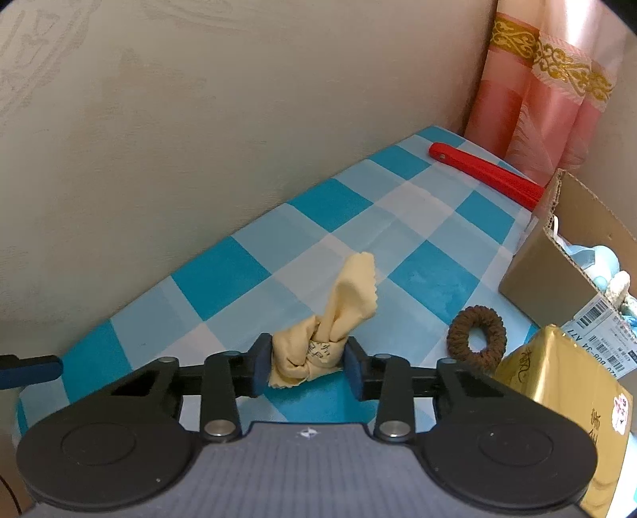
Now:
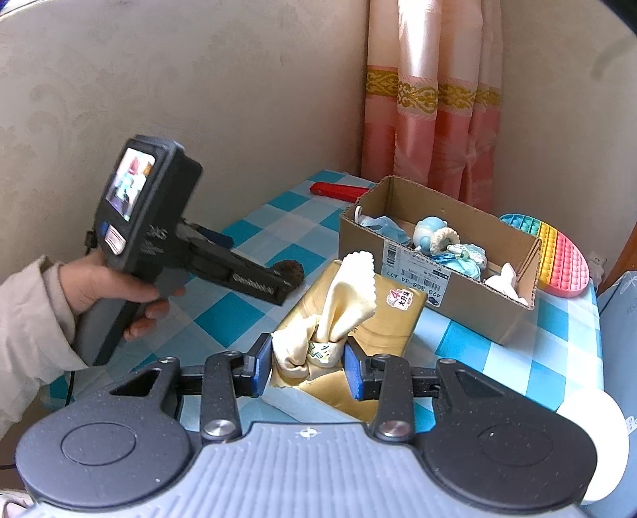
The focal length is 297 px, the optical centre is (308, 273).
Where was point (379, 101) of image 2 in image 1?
[506, 59]
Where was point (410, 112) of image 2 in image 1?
[559, 86]
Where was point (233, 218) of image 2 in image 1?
[321, 175]
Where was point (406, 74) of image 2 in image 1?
[560, 39]
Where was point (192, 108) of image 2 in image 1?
out of view
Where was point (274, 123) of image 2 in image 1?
[401, 42]
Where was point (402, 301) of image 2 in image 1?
[621, 418]
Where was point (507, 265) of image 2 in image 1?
out of view
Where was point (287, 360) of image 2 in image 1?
moved
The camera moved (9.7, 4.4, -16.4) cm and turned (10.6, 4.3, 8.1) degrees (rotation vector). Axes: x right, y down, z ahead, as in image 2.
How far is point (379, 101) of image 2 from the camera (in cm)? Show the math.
Match in image 1: (506, 59)
Lens distortion: too large to triangulate
Depth by eye ≈ 55.2 cm
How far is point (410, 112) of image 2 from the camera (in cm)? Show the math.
Match in image 1: (559, 86)
Lens distortion: too large to triangulate
Depth by eye ≈ 45.8 cm
